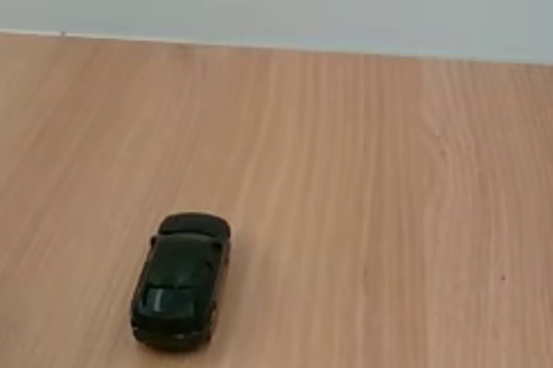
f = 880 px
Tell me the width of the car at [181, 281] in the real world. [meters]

0.028 meters.

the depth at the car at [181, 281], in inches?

11.8 inches.

